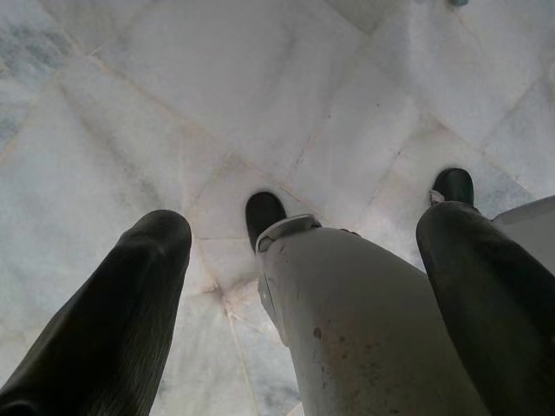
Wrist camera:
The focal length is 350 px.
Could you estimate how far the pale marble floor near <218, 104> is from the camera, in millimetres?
560mm
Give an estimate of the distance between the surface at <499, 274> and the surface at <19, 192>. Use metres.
0.674m
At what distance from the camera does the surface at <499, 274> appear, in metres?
0.068m
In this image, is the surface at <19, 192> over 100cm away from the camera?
nope
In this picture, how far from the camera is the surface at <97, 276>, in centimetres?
6.8cm
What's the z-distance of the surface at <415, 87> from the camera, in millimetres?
576mm
